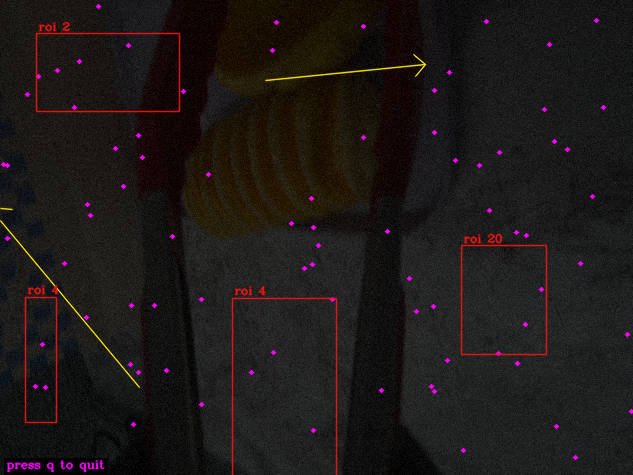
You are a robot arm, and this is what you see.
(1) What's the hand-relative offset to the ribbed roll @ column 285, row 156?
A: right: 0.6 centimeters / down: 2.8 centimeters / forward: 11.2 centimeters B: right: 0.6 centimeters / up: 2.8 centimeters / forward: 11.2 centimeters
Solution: B
